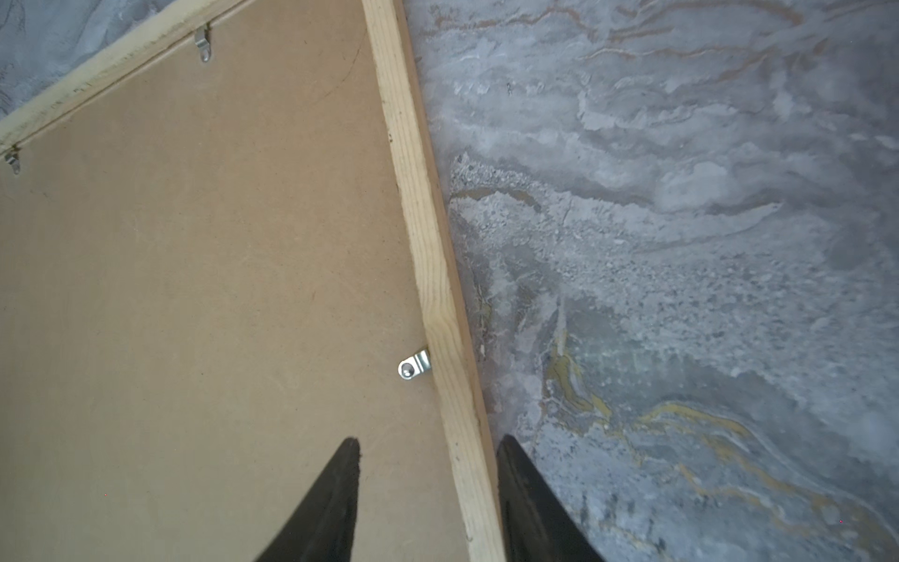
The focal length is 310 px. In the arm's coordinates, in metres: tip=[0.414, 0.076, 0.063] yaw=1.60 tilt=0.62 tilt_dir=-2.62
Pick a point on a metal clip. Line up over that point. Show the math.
Metal clip: pixel (201, 38)
Spot straight below the gripper: (453, 411)
Offset right in the picture ≈ -0.152 m
Offset up in the picture ≈ 0.192 m
Picture right, in the arm's axes = (cos(yaw), sin(yaw)) = (cos(1.60), sin(1.60)) = (-0.029, 1.000)
Picture up, in the arm's axes = (-sin(yaw), cos(yaw)) = (-1.000, -0.029)
Move = offset right × picture right + offset up × picture up = -0.152 × (-0.029, 1.000) + 0.192 × (-1.000, -0.029) = (-0.188, -0.158) m
Target = tip + move = (0.414, 0.076) + (-0.188, -0.158) = (0.226, -0.082) m
Distance to move = √((-0.188)² + (-0.158)²) = 0.246 m
Lined up already (within 0.02 m)? 0.246 ≥ 0.02, so no
